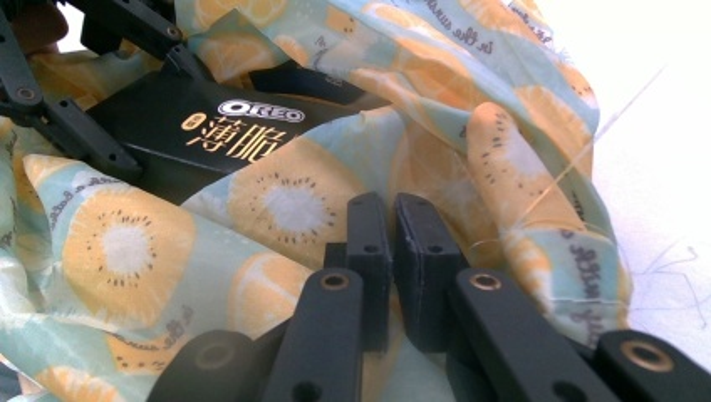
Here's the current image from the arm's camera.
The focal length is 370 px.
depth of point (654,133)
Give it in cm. Depth: 21.1 cm.
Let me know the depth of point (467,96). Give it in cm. It's 9.8 cm away.
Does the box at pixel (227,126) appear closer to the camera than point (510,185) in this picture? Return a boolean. False
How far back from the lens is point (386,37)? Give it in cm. About 11.0 cm from the camera.
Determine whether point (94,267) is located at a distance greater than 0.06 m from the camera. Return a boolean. True
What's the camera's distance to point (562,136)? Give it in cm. Around 9.2 cm.
